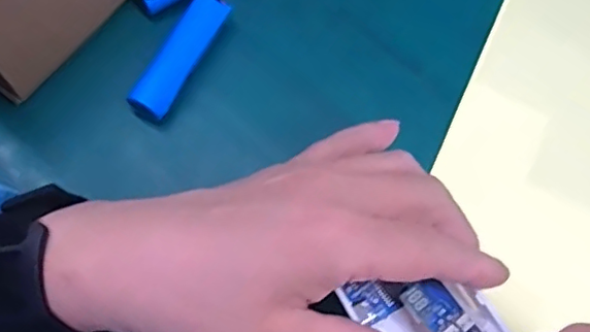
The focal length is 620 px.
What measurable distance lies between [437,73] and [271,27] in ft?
0.30

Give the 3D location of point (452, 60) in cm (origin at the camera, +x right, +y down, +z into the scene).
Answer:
(8.3, -5.6, 32.6)

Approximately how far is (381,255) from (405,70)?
0.495 feet

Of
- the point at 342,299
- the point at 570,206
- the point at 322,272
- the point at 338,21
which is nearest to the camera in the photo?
the point at 322,272

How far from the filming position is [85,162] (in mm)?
299

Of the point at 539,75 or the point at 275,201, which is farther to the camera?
the point at 539,75

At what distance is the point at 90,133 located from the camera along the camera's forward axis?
0.992ft

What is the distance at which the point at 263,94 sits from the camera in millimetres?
317

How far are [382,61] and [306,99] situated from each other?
4.6 centimetres

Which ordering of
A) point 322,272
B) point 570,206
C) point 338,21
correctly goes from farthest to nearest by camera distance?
point 338,21 → point 570,206 → point 322,272

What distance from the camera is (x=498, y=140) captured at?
31.0cm

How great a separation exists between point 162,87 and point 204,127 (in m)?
0.03

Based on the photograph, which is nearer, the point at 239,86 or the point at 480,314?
the point at 480,314

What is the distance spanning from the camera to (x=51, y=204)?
0.719 ft

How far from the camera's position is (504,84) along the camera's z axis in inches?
12.68

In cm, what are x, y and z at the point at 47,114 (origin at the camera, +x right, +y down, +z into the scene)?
(-12.1, -2.5, 30.1)

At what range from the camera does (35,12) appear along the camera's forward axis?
0.866 ft

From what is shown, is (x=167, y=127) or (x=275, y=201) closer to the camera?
(x=275, y=201)

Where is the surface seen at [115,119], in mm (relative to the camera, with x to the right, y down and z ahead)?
(-89, -23, 306)

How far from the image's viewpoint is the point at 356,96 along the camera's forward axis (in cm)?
31.9

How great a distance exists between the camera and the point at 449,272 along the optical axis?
0.709 ft

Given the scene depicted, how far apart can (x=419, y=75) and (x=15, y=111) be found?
0.666ft

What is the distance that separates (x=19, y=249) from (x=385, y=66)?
0.659ft
